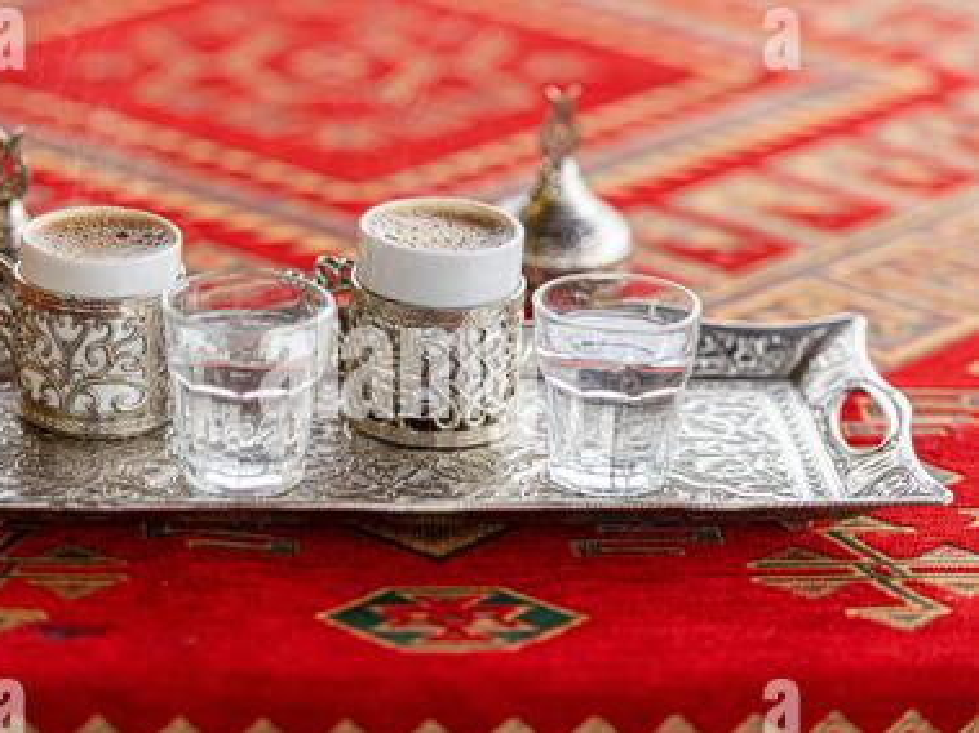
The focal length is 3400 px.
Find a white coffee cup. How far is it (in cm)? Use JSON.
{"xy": [440, 261], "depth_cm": 108.7}
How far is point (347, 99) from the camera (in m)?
1.546
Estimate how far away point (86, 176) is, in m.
1.430
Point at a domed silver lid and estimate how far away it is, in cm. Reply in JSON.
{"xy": [569, 202], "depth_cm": 129.4}
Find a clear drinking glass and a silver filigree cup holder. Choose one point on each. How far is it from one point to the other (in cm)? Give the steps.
Clear drinking glass: pixel (613, 378), depth: about 107.0 cm
Silver filigree cup holder: pixel (76, 352), depth: about 109.8 cm
Offset across the image: about 17.2 cm
Depth offset = 109.8 - 107.0 = 2.8 cm
Straight-line distance = sqrt(offset across the image^2 + depth offset^2) = sqrt(17.2^2 + 2.8^2) = 17.4 cm
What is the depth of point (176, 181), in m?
1.426
